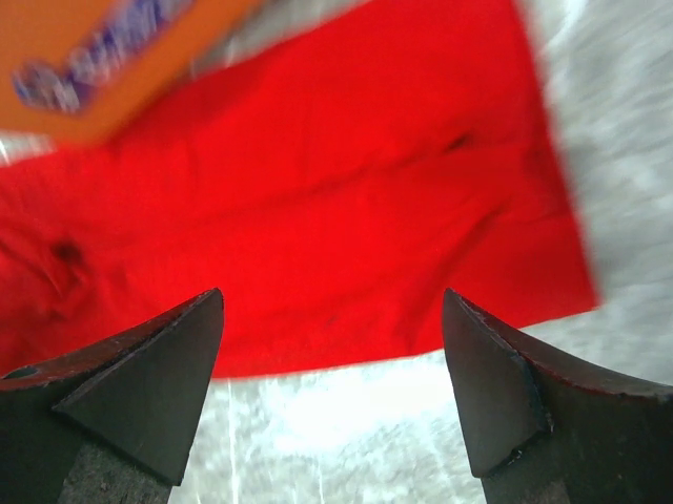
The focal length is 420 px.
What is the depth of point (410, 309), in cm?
24.7
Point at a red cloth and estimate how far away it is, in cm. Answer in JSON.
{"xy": [355, 172], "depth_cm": 25.5}
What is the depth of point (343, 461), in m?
0.275
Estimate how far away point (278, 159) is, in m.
0.276
